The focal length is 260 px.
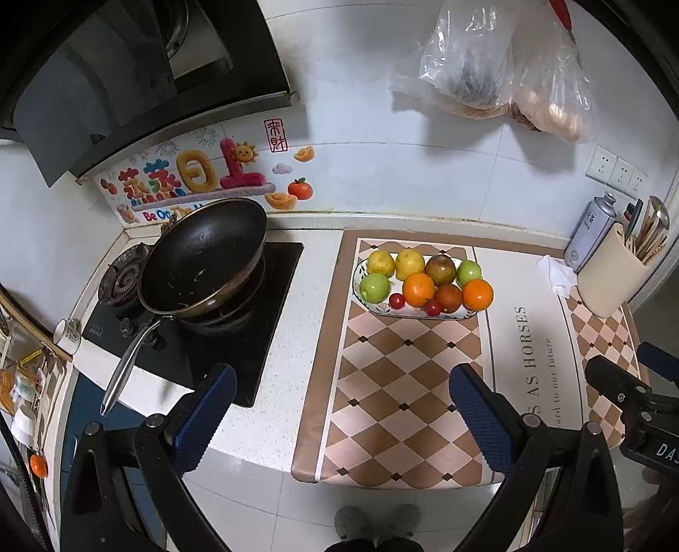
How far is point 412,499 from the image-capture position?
812mm

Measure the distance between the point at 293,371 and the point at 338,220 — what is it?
0.379 m

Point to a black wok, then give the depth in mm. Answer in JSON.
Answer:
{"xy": [203, 263], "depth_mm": 538}

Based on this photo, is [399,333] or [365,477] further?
[399,333]

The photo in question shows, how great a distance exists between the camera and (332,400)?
40.3 centimetres

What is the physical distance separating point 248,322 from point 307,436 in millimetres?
254

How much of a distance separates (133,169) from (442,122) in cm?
84.4

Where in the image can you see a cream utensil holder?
(607, 276)

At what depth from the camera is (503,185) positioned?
0.473 meters

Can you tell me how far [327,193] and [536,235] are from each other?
0.564 meters

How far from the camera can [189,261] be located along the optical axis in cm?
53.7

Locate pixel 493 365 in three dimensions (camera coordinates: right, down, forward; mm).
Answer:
(279, 142, 403)

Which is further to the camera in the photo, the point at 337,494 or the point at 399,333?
the point at 337,494

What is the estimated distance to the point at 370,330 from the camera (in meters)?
0.476

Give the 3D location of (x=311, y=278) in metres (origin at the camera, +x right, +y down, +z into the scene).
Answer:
(-0.064, -0.021, 0.564)

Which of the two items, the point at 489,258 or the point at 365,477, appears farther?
the point at 489,258

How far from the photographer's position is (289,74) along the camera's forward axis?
35.6 centimetres

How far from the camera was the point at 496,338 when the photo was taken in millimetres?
434

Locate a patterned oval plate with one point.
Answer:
[361, 271]

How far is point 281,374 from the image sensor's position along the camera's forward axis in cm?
43.9
